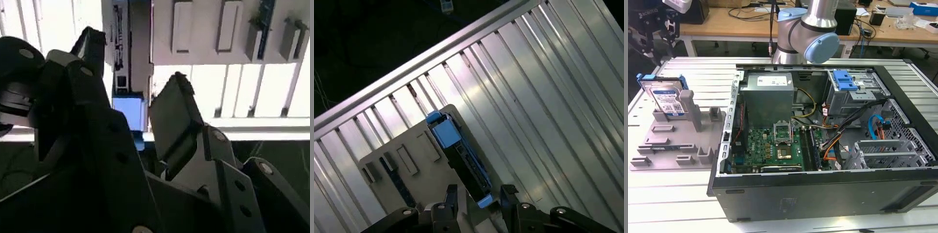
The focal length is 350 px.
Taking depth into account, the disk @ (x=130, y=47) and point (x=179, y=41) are 16.0 centimeters apart.
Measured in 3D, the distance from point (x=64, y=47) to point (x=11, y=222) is 32.8 centimeters.
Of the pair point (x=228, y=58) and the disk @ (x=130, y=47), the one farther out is point (x=228, y=58).
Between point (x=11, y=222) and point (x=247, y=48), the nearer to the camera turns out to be point (x=11, y=222).
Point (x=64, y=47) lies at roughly 36.8 centimeters from the camera.
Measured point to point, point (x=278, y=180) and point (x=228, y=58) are 27.6 centimeters apart.
